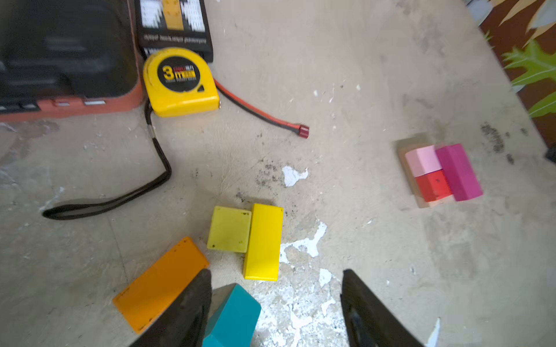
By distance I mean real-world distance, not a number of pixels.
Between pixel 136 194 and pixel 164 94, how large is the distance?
0.268ft

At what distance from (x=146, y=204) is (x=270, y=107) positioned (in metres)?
0.152

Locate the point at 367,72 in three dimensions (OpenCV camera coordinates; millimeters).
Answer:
(135, -137, 290)

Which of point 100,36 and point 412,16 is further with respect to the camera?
point 412,16

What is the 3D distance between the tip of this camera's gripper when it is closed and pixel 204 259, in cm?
8.3

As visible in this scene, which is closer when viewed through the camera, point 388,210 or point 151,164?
point 151,164

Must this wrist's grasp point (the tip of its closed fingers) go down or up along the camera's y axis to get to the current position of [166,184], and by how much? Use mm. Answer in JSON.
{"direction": "up", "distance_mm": 40}

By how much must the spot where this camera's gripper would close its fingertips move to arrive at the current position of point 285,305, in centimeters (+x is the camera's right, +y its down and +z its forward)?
(0.8, 6.1, 7.9)

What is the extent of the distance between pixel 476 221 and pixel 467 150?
105mm

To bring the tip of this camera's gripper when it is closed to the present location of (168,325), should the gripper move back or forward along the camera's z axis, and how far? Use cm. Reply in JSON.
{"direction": "back", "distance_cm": 3.2}

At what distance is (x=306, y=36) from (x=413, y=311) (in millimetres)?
339

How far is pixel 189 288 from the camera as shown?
0.079 m

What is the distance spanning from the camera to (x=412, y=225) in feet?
0.778

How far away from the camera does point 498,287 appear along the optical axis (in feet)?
0.821

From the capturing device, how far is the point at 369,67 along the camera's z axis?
296mm

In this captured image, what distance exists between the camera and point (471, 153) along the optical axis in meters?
0.310

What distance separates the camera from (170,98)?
0.169 metres

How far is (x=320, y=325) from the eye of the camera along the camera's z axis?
0.581 ft

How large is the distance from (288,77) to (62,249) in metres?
0.256

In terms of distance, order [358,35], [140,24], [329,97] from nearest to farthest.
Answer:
[140,24]
[329,97]
[358,35]

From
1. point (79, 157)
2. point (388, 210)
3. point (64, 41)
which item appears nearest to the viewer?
point (64, 41)

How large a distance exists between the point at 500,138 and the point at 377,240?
13.22 inches

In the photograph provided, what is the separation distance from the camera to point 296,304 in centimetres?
17.6

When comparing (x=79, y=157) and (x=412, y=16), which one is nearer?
(x=79, y=157)

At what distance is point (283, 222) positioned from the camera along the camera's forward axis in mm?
193

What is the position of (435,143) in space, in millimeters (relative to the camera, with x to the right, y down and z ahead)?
(237, -39, 291)

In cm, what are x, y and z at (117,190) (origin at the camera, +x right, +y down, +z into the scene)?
(-13.1, 1.5, 16.0)
